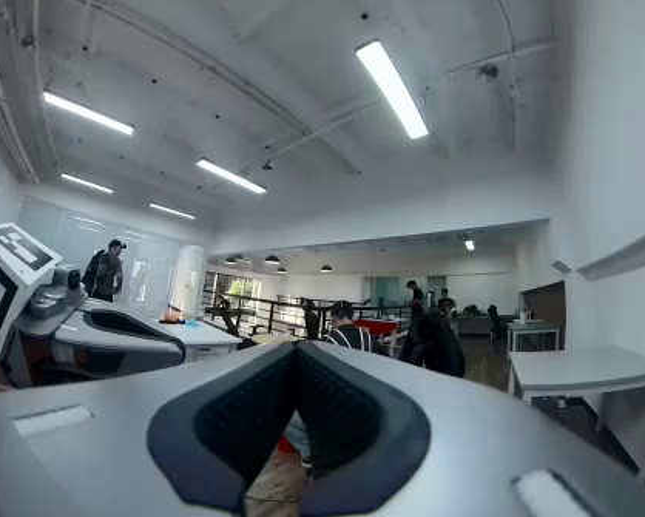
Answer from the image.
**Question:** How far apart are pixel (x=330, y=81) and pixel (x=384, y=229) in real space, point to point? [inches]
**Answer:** About 87.9 inches, straight-line.

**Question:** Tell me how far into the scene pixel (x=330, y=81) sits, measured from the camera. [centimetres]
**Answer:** 213.0 centimetres from the camera.

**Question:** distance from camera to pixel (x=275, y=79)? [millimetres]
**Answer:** That's 2096 millimetres.

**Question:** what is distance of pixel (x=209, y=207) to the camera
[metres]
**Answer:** Maybe 5.869 metres.

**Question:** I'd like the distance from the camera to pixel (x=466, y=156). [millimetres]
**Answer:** It's roughly 2893 millimetres from the lens.

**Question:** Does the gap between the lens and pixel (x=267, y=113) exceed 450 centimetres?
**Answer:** Nope.

